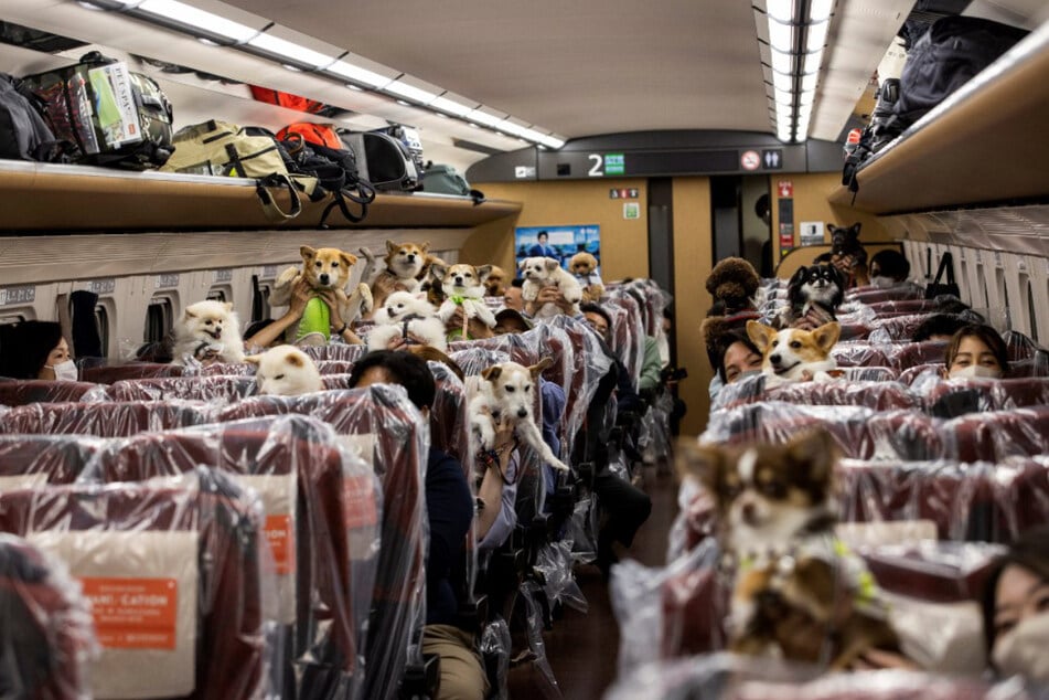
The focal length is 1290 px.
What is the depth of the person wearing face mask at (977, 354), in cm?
386.7
